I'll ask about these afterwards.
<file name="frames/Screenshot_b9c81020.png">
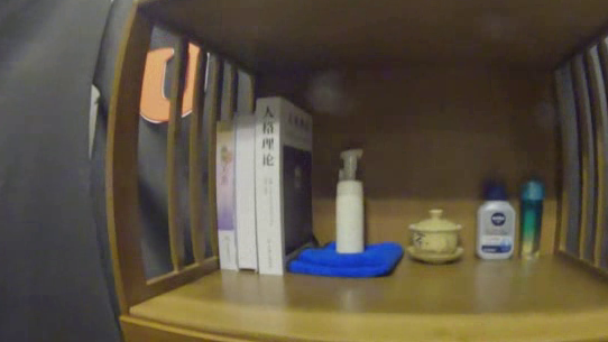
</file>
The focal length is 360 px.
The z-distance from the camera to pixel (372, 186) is fifty-nine centimetres.
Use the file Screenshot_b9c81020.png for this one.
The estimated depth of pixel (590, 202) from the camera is thirty-eight centimetres.
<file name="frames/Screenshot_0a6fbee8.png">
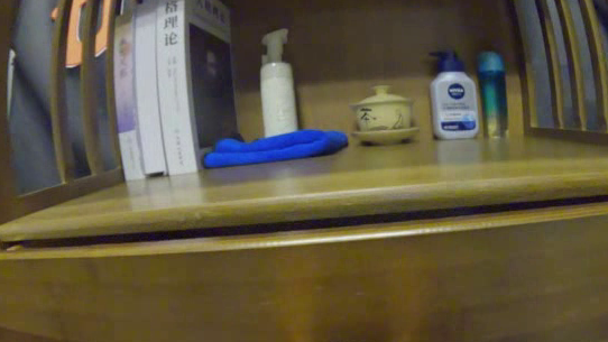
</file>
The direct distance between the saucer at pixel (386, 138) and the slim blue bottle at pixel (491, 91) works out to eighteen centimetres.
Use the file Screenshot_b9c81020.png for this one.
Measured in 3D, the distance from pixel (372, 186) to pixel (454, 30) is thirty-one centimetres.
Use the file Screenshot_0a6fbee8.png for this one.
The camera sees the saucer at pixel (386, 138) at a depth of forty-two centimetres.
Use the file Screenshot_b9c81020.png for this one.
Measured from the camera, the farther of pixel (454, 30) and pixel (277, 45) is pixel (277, 45).
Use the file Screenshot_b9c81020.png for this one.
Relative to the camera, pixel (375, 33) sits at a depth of forty-five centimetres.
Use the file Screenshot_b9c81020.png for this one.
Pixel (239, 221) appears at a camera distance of forty-nine centimetres.
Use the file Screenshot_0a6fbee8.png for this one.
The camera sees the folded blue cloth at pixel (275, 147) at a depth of thirty-seven centimetres.
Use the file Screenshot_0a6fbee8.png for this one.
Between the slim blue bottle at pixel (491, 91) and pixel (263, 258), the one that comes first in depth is pixel (263, 258).
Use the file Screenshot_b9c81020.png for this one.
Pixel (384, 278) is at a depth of forty-two centimetres.
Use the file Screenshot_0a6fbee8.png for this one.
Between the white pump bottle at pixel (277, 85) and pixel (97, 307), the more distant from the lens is the white pump bottle at pixel (277, 85).
